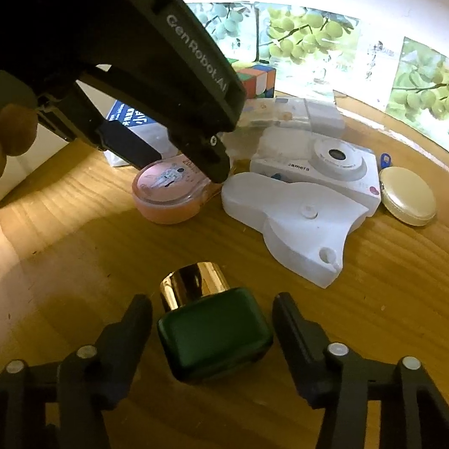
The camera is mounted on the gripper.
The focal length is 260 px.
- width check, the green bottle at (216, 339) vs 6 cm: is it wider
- No
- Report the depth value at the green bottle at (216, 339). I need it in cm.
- 8.2 cm
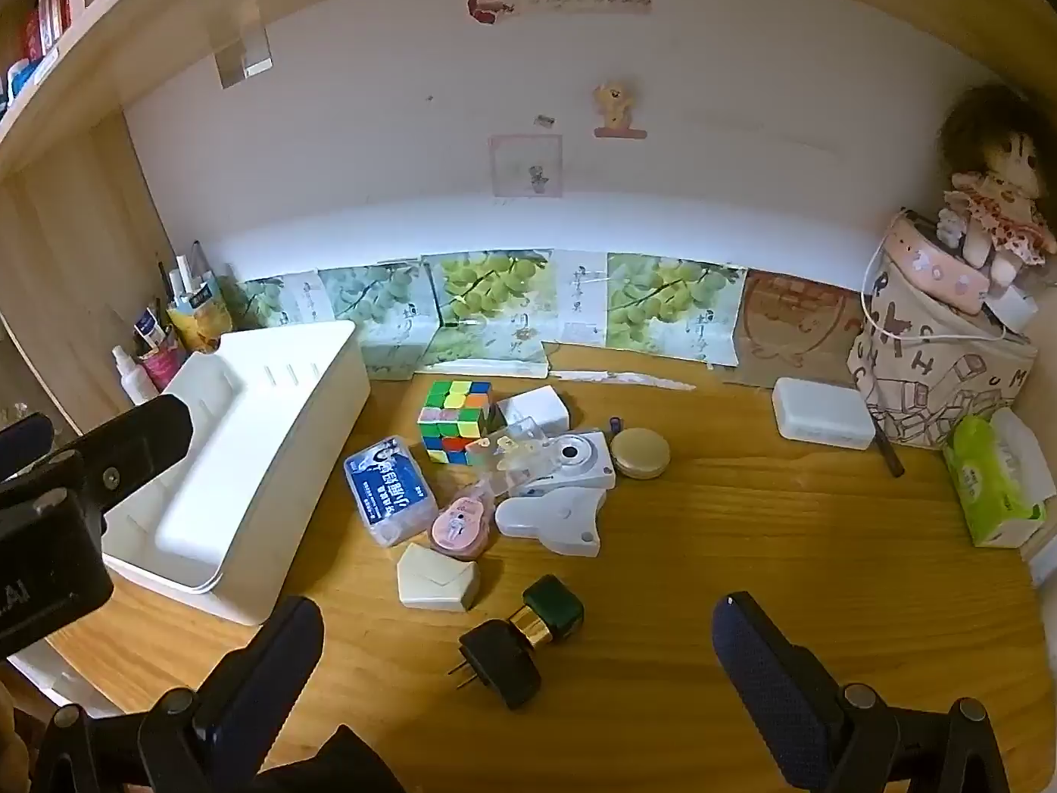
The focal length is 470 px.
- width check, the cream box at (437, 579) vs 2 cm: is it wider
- Yes
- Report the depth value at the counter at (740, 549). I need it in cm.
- 34.1 cm
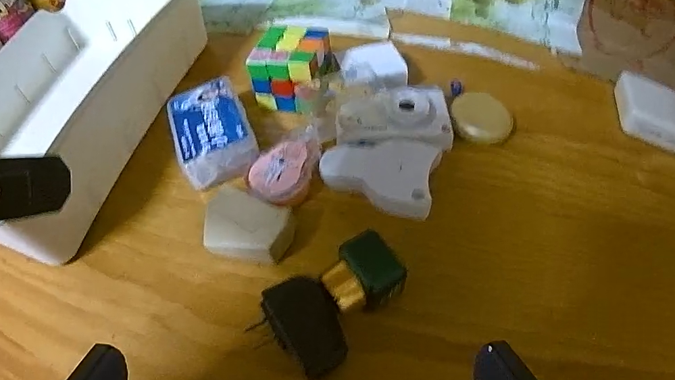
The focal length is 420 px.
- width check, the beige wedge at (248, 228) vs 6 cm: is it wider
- No
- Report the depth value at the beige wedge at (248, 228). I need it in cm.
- 26.7 cm
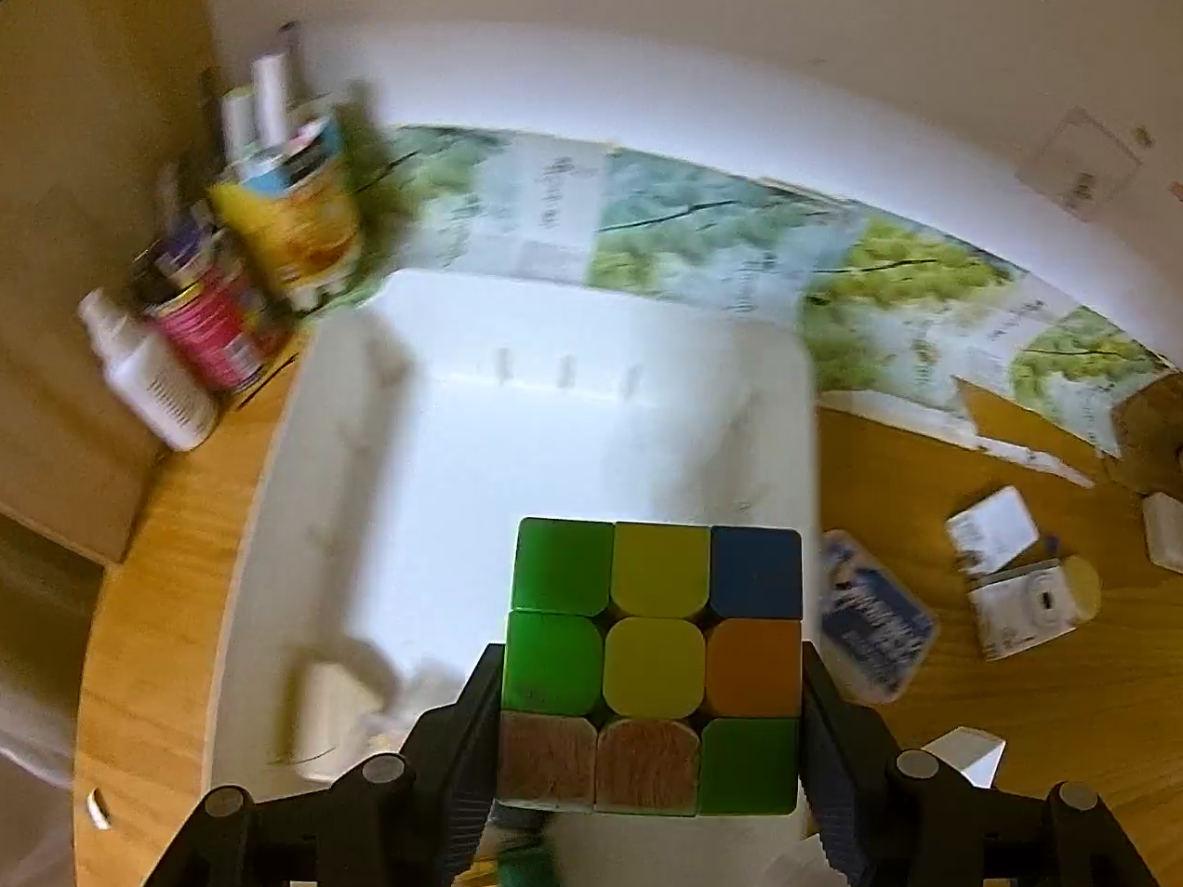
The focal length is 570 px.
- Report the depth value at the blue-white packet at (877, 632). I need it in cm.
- 28.2 cm
